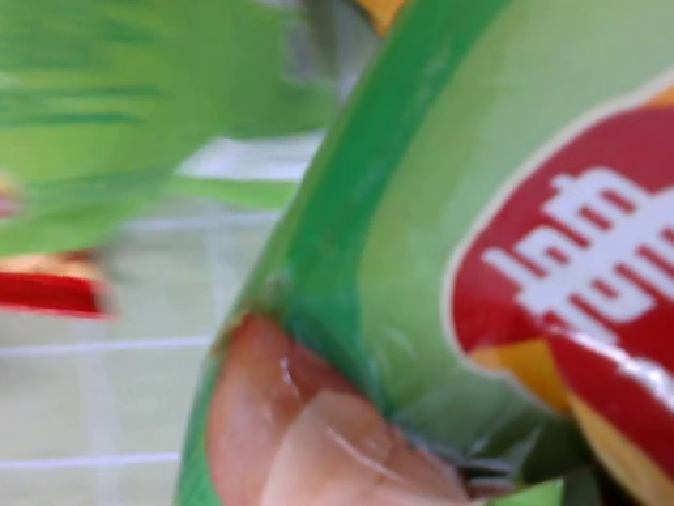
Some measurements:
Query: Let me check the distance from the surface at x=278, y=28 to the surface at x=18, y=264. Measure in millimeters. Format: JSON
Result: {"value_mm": 102}
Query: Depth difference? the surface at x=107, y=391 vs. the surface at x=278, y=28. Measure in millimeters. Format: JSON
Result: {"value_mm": 73}
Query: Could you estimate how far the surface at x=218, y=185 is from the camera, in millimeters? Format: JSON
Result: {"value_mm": 210}
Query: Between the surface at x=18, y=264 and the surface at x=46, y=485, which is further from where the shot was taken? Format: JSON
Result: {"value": "surface at x=46, y=485"}
